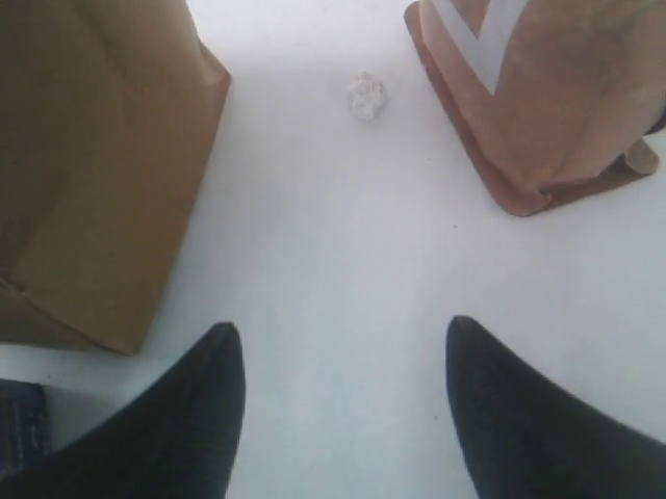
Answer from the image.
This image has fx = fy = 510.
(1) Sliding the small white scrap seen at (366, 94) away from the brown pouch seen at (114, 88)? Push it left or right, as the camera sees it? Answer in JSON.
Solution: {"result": "right"}
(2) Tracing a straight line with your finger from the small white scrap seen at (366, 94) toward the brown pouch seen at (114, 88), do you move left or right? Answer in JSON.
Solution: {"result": "left"}
